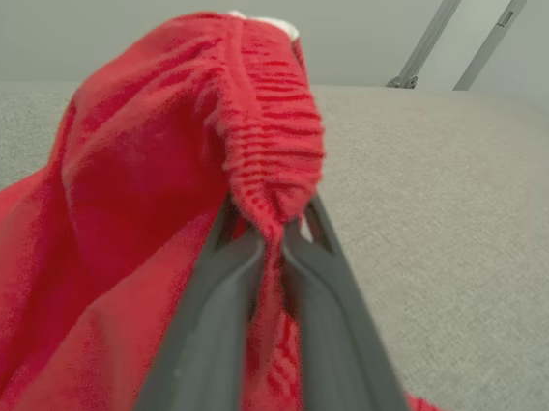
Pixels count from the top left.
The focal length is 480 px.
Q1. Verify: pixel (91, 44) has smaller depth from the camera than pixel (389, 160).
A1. no

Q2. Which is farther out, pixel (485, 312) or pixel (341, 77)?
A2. pixel (341, 77)

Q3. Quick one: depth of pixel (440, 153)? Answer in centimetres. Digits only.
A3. 44.7

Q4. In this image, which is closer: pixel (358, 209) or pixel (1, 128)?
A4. pixel (1, 128)

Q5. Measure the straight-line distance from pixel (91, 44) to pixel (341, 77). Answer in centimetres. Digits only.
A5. 54.5

